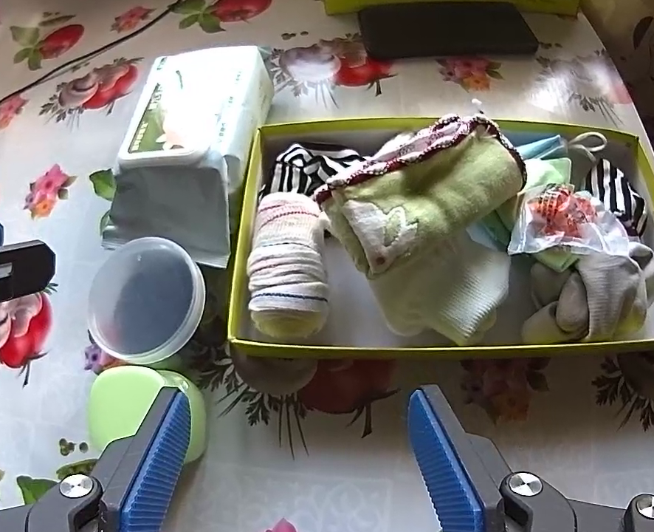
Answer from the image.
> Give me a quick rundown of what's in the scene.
An open shallow box holding socks, cloth items and a small clear plastic bag sits on a fruit-and-flower patterned cover. To its left are a white wipes-style pack, a clear round tub and a light green rounded container. Blue-padded gripper jaws show at the bottom edge.
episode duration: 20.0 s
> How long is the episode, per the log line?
The episode lasts 20.0 s.
> Which sits in front relative to the camera, the rolled striped sock at pixel x=287, y=267 or the point at x=67, y=46?
The rolled striped sock at pixel x=287, y=267, I think.
> Tell me which of the point at x=609, y=126 and the yellow-green shallow box at pixel x=453, y=349 sits nearer to the lens.
the yellow-green shallow box at pixel x=453, y=349
> Give me the depth of the small green case at pixel x=119, y=403.
It's 0.202 m away.
> Let me know whether the point at x=649, y=80 is farther from the camera than 0.8 m. Answer yes or no.
no
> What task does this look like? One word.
Sorting
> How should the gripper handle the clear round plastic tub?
Grip the rim gently, don't squeeze.
